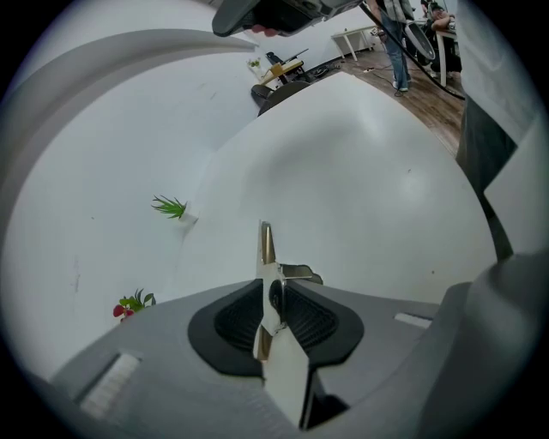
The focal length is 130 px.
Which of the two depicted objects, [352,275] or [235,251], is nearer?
[352,275]

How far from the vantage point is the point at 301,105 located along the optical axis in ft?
0.889

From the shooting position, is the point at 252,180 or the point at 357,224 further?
the point at 252,180

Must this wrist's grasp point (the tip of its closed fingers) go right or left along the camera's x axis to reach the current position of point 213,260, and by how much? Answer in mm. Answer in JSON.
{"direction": "left", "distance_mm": 132}

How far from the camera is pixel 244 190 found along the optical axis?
10.27 inches

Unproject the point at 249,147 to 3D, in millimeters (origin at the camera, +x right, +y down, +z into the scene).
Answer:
(-71, -194, 329)

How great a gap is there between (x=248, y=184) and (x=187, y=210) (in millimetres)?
213

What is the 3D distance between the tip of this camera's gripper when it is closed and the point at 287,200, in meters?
0.110

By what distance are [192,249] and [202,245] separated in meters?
0.057

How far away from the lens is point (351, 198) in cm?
13.5

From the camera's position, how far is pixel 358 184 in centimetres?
13.4

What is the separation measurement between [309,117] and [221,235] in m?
0.310

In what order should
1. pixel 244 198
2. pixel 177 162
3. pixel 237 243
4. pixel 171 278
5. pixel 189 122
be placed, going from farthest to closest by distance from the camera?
pixel 189 122
pixel 177 162
pixel 171 278
pixel 244 198
pixel 237 243

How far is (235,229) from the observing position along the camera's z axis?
23.1 centimetres

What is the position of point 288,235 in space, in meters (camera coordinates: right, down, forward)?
(0.017, 0.022, 0.163)

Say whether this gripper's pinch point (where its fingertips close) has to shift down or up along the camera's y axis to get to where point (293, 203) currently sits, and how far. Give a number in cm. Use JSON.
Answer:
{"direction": "up", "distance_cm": 7.3}

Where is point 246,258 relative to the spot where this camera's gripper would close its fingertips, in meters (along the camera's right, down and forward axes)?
(-0.051, 0.009, 0.080)

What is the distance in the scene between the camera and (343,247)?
0.122m

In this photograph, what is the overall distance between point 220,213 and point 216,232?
49mm

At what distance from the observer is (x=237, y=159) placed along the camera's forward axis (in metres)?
0.346

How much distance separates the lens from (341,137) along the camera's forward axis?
0.556 ft

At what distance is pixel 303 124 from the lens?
0.768ft

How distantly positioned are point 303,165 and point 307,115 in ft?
0.507

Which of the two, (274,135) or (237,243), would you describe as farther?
(274,135)

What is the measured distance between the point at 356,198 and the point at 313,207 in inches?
2.05

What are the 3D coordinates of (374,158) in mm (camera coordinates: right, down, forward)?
(126, -76, 131)

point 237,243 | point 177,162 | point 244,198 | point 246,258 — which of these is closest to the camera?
point 246,258
